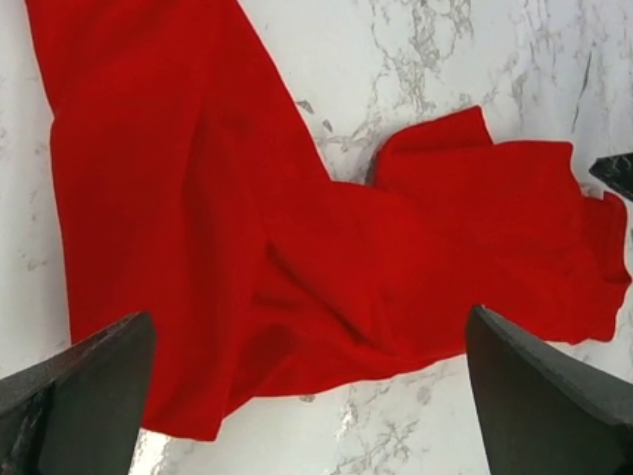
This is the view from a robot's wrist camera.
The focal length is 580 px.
measured depth of the spot at (627, 168) ... 39.4 centimetres
the spot at (627, 168) distance from the spot at (186, 288) ... 30.6 centimetres
measured depth of the spot at (260, 230) ... 30.6 centimetres
the spot at (186, 288) camera distance ... 28.9 centimetres
Distance (the spot at (223, 341), the spot at (412, 261)) ... 14.8 centimetres
the spot at (382, 2) camera distance ... 41.3 centimetres
camera-to-spot at (101, 177) distance ... 28.3 centimetres
depth reading for the spot at (412, 261) ... 38.0 centimetres
